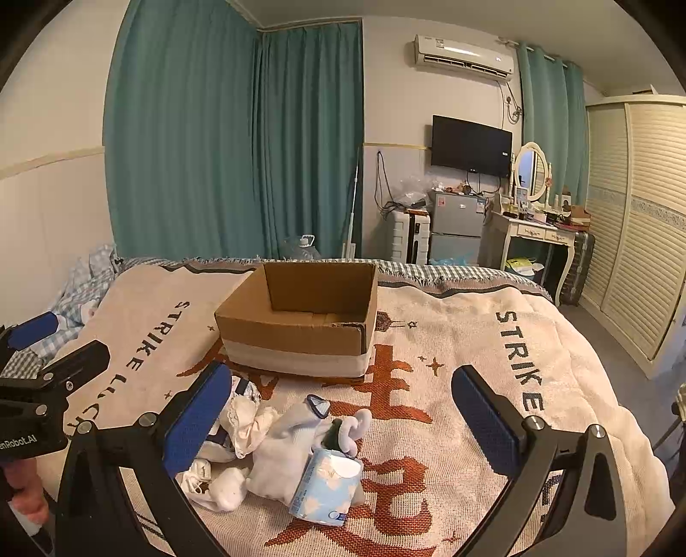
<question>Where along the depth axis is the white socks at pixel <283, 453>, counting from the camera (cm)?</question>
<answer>About 20.8 centimeters.</answer>
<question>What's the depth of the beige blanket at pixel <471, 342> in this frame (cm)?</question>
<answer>It's roughly 41.3 centimeters from the lens.</answer>
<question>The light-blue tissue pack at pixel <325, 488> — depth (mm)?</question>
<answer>Somewhere near 181 millimeters.</answer>
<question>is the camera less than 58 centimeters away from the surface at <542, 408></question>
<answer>yes</answer>
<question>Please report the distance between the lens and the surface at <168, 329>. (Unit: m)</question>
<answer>Maybe 0.480 meters.</answer>
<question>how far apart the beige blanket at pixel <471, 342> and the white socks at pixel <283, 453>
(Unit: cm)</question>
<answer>Estimated: 35.1 centimeters.</answer>
